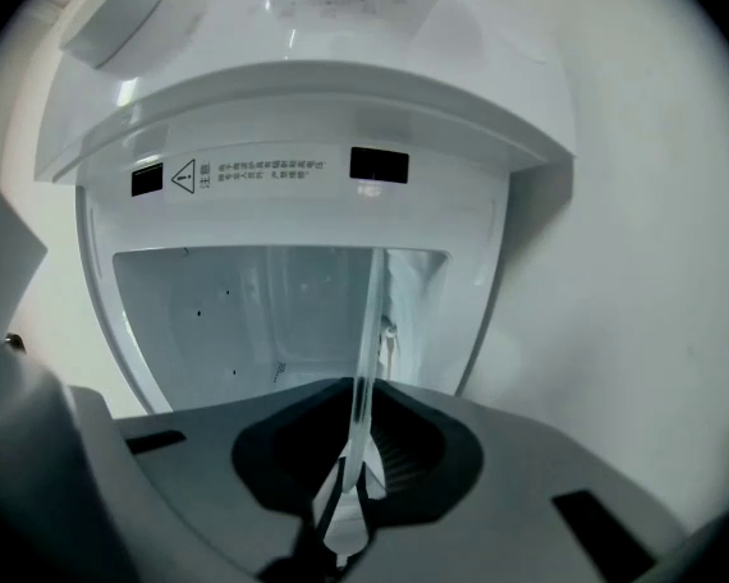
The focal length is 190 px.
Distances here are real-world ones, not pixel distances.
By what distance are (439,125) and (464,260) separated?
6.1 cm

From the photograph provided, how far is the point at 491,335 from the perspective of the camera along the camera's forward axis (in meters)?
0.131

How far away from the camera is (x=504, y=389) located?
0.112 m

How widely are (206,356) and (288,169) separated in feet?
0.747

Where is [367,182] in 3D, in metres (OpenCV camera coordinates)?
(0.001, -0.040, 0.065)

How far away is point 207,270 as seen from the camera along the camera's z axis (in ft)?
0.609

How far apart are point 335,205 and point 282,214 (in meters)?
0.020

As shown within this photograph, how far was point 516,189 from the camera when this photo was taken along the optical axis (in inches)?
3.93

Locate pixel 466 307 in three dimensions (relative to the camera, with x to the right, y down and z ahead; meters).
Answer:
(0.060, 0.010, 0.107)

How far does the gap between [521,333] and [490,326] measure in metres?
0.029

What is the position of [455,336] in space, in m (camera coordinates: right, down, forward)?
(0.059, 0.029, 0.117)

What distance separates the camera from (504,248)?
0.117m

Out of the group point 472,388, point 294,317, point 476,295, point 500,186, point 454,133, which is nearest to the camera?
point 454,133

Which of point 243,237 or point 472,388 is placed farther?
point 472,388

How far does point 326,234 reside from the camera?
70 mm

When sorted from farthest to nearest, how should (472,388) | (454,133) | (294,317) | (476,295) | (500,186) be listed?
1. (294,317)
2. (472,388)
3. (476,295)
4. (500,186)
5. (454,133)

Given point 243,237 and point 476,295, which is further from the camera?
point 476,295

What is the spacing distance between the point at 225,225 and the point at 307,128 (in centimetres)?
4.6

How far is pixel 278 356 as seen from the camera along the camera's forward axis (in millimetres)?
360

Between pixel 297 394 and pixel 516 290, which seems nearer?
pixel 297 394

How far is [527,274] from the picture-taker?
3.92 inches

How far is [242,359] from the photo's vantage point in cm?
25.2

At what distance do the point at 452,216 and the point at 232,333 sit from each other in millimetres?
283
